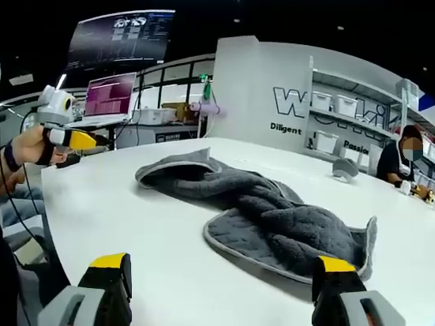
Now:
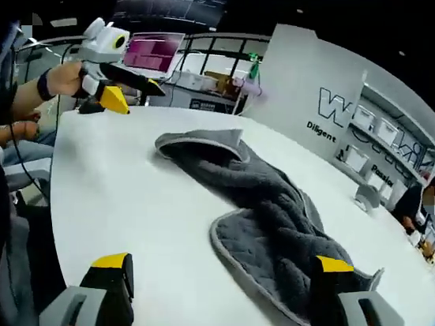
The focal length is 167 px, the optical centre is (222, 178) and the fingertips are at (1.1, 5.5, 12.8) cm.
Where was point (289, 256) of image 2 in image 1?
[279, 232]
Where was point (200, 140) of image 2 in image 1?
[173, 164]
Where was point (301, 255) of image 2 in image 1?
[287, 226]
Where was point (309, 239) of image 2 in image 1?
[290, 213]
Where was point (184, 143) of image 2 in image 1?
[160, 170]
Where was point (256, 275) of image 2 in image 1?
[256, 256]
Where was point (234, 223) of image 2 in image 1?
[222, 222]
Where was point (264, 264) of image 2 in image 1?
[261, 246]
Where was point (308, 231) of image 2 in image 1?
[287, 206]
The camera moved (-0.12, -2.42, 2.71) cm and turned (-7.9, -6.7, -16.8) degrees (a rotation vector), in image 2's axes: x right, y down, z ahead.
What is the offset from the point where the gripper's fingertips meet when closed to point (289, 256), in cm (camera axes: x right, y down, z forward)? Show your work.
Same point in image 1: (279, 232)
Lens distortion: too large to triangulate
Depth ≈ 15.1 cm
Right of the camera ≈ 7.0 cm
Down from the camera ≈ 8.1 cm
Offset = (right, down, depth) - fingertips = (7.0, 8.1, 15.1) - (1.1, 5.5, 12.8) = (5.9, 2.6, 2.3) cm
Between the fingers? no
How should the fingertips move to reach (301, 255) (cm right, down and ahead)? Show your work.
Same point in image 1: (287, 226)
Lens distortion: too large to triangulate
Depth ≈ 14.1 cm
Right of the camera ≈ 7.9 cm
Down from the camera ≈ 7.7 cm
Offset = (right, down, depth) - fingertips = (7.9, 7.7, 14.1) - (1.1, 5.5, 12.8) = (6.8, 2.2, 1.3) cm
Between the fingers? no
